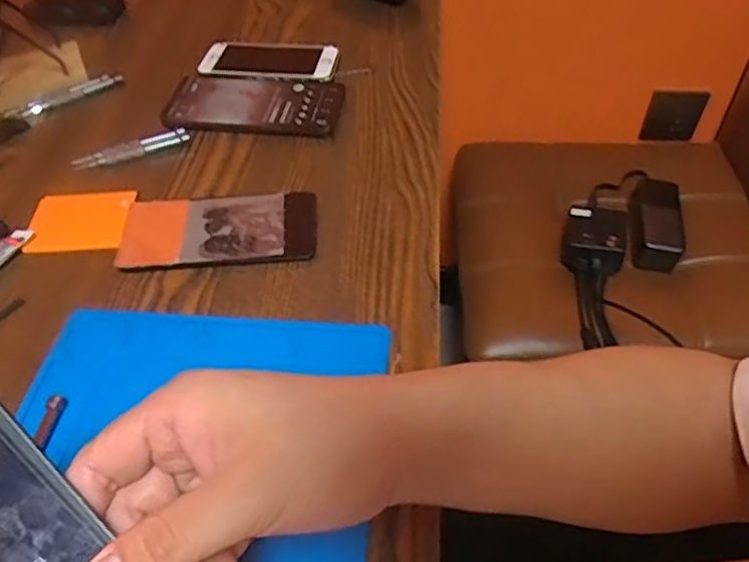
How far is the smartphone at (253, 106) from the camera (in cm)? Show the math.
Edges: (166, 103), (341, 111)
Actual size across the line of sight ≈ 16.6 cm
Size in the image = sqrt((341 - 166)^2 + (111 - 103)^2) = 175 px
Focal length ≈ 640 px
Depth = focal length * actual size / size in the image = 640 * 16.6 / 175 = 60.7 cm
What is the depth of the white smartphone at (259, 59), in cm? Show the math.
Edges: (201, 59), (337, 63)
Actual size across the line of sight ≈ 13.8 cm
Size in the image = sqrt((337 - 201)^2 + (63 - 59)^2) = 136 px
Depth = focal length * actual size / size in the image = 640 * 13.8 / 136 = 64.9 cm
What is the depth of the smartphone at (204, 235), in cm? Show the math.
Edges: (121, 235), (316, 225)
Actual size across the line of sight ≈ 15.4 cm
Size in the image = sqrt((316 - 121)^2 + (235 - 225)^2) = 195 px
Depth = focal length * actual size / size in the image = 640 * 15.4 / 195 = 50.5 cm
